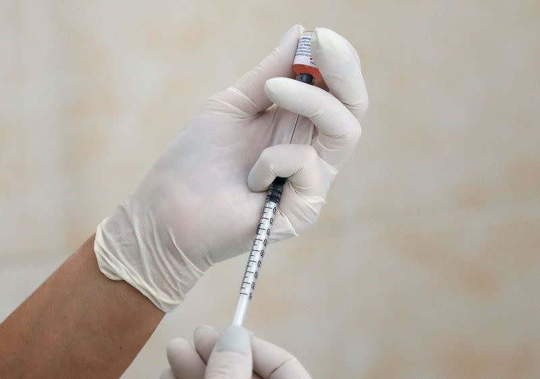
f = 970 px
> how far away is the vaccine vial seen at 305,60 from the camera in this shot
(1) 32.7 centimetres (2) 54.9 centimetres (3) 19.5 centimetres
2
